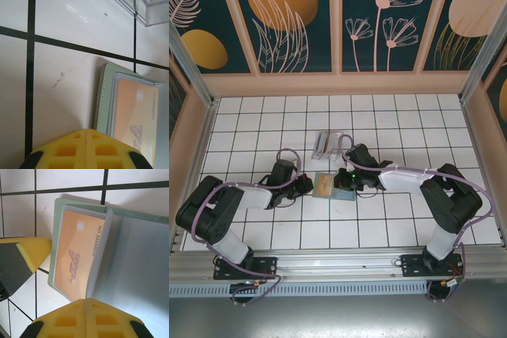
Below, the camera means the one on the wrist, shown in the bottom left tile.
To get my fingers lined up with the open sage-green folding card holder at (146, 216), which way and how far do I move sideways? 0.043 meters to the right
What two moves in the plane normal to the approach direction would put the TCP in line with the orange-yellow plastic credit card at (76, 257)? 0.008 meters to the left, 0.013 meters up
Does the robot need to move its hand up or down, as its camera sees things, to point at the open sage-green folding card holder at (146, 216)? up
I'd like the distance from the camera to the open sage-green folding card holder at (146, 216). 0.099 meters
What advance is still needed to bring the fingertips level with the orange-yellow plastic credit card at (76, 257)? 0.046 meters
